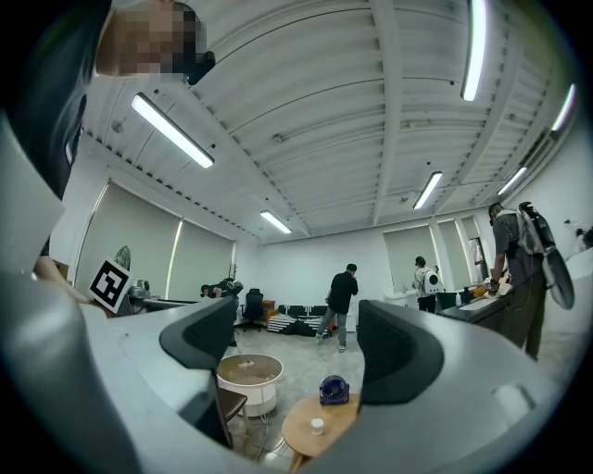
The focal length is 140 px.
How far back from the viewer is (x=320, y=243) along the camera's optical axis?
13.764ft

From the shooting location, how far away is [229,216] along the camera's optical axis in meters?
3.378

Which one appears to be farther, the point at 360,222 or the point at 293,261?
the point at 293,261

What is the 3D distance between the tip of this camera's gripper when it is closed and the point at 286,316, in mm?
4023

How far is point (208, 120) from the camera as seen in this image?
3.767 ft

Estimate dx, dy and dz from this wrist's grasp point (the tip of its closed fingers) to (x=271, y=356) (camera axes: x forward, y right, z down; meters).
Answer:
(1.035, -0.231, 1.212)

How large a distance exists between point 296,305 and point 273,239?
7.328 feet

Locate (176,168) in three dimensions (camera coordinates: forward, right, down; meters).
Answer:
(1.782, -1.934, -1.060)

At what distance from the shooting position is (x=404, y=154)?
5.369ft

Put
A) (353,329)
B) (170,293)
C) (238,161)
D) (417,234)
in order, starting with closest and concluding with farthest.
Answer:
(238,161) → (170,293) → (353,329) → (417,234)

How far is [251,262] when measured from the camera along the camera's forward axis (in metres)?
4.463

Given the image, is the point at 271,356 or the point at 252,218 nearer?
the point at 271,356

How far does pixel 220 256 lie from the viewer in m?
3.600

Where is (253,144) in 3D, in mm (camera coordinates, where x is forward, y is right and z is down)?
(1625, -535, -1147)

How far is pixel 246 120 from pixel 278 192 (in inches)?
53.81

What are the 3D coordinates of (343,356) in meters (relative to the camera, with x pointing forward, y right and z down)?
(1.704, 0.762, 1.946)

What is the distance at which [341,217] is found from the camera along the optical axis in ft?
11.673

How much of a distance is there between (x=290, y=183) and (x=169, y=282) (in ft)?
10.382

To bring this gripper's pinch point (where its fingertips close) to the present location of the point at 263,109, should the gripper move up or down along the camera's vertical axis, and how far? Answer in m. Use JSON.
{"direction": "up", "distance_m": 1.366}

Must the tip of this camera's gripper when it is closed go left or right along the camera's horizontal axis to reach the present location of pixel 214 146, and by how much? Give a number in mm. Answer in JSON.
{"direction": "left", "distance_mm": 1058}

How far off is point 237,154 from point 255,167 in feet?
1.184

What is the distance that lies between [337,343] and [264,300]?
249.8cm

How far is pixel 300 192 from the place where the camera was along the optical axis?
2.592 metres

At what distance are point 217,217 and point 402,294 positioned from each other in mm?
4887

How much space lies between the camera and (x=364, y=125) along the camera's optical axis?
1339mm

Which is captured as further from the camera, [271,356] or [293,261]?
[293,261]

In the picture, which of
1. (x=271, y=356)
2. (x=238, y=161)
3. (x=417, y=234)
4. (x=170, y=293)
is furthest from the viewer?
(x=417, y=234)
